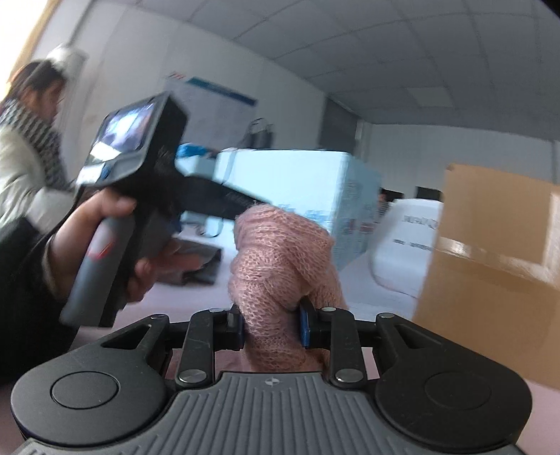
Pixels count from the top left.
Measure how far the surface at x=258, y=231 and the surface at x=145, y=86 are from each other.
The distance is about 2722 millimetres.
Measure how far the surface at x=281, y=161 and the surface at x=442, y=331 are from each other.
The distance is about 485 millimetres.
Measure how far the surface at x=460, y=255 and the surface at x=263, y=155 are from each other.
The distance is about 505 millimetres.
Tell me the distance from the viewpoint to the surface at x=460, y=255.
Roughly 332 millimetres from the viewpoint.
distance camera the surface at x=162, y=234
Roughly 193 millimetres from the viewpoint.
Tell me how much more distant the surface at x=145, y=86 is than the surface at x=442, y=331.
Just about 1746 millimetres.
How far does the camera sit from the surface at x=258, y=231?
I'd say 118 millimetres.
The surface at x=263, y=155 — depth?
It's roughly 661 millimetres from the lens.
